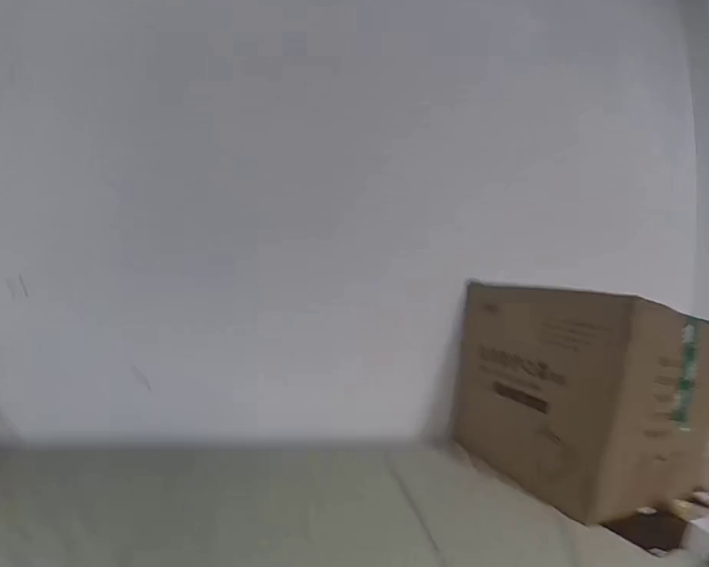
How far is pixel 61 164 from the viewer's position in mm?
937

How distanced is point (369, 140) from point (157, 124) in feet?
1.845

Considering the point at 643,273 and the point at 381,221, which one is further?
the point at 643,273

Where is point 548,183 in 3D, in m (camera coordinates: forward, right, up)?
(1.451, 0.666, 0.379)

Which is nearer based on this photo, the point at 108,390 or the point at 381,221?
the point at 108,390

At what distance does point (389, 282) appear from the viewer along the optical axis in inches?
48.89

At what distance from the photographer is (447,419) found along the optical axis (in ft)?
4.306

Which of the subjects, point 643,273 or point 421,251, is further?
point 643,273

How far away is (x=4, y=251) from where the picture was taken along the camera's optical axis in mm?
882

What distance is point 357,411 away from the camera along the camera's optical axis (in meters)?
1.204

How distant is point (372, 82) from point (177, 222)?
0.669 metres

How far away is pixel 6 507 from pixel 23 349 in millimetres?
447

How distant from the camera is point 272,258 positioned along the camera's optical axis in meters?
1.127

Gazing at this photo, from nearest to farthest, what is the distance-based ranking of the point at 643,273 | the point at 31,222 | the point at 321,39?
1. the point at 31,222
2. the point at 321,39
3. the point at 643,273

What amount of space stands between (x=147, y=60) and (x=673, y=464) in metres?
1.679

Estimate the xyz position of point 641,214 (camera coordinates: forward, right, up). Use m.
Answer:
(1.651, 1.213, 0.370)

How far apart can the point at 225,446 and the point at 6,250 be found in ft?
2.547

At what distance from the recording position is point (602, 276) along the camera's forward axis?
155.1cm

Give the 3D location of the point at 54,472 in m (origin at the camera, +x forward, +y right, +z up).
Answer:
(0.751, -0.668, -0.376)

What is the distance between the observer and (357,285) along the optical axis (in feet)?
3.963

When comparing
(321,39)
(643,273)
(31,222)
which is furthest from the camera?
(643,273)

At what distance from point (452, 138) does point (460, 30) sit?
16.38 inches

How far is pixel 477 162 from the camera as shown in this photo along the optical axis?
1.345 m
